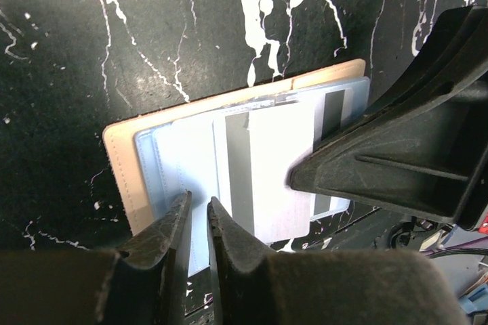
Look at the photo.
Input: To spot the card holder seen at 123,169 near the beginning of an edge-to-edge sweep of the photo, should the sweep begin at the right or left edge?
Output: left
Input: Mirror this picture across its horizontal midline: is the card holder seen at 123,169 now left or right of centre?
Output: left
